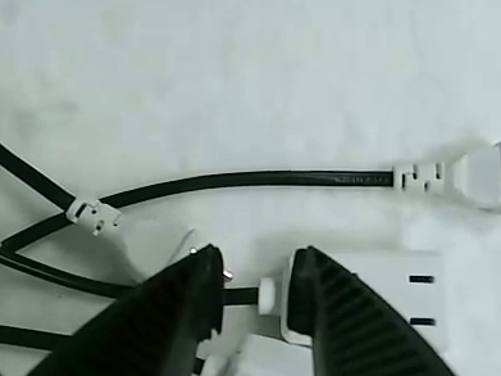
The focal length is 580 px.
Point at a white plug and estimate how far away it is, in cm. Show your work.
Position in the image: (478, 177)
Opposite edges: (472, 149), (486, 210)
Size in the image = sqrt((486 - 472)^2 + (210 - 149)^2) = 63 px
Real size ≈ 2.0 cm
Depth = focal length * real size / size in the image = 580 * 2.0 / 63 = 18.4 cm
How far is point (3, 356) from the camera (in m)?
0.185
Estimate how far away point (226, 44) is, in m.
0.208
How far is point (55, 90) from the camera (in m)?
0.203
